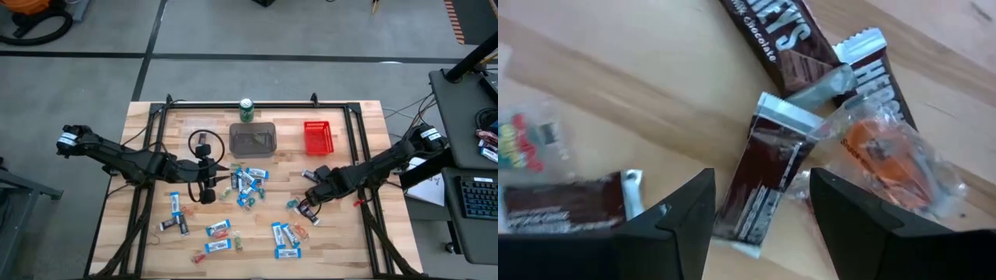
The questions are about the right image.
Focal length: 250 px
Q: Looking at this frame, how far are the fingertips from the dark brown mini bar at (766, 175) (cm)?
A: 0.3 cm
